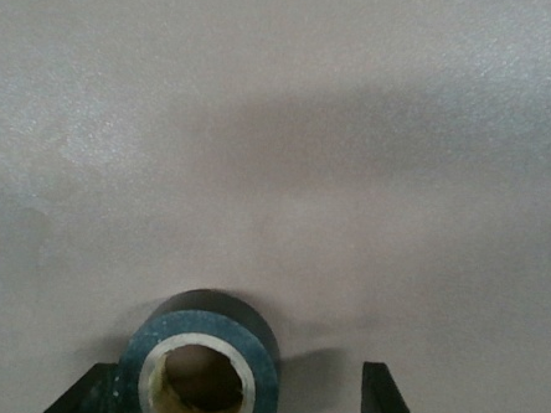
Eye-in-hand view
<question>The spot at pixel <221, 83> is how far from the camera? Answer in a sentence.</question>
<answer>Its depth is about 14.8 centimetres.</answer>
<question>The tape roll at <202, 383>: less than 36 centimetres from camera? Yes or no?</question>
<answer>yes</answer>
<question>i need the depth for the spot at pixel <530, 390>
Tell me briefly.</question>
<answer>Looks like 16.3 centimetres.</answer>
